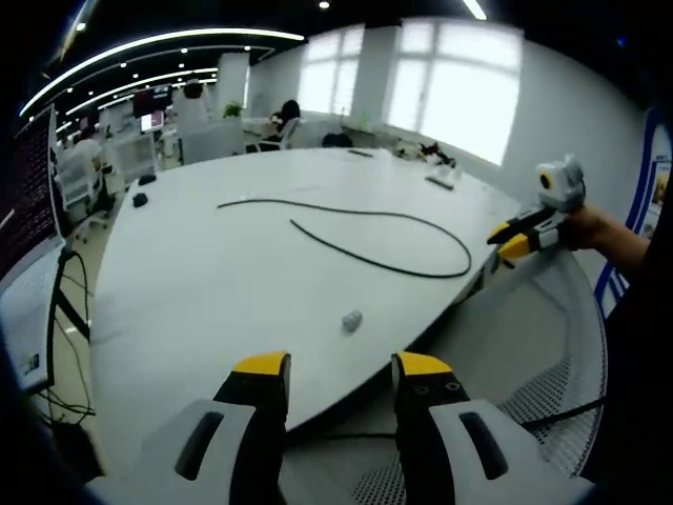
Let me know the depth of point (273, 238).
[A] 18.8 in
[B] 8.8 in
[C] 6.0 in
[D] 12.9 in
[A] 18.8 in
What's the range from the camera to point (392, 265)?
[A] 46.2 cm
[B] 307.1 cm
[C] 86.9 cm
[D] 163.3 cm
[A] 46.2 cm
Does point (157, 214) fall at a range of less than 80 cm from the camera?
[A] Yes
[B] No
[A] Yes
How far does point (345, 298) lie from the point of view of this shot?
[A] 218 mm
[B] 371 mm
[B] 371 mm
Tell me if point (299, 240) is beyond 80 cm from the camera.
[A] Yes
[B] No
[B] No
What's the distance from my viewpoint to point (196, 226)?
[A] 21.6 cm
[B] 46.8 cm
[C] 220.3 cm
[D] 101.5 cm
[B] 46.8 cm
